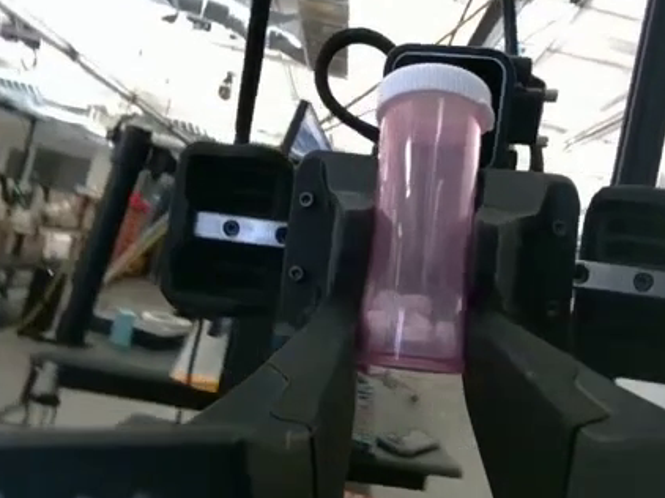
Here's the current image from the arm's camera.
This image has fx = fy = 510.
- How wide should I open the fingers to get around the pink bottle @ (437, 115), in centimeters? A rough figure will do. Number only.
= 2
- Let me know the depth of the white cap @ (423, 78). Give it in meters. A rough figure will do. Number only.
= 0.10
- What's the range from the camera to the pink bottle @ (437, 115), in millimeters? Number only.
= 102
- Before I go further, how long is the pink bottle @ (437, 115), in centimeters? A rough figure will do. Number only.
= 6
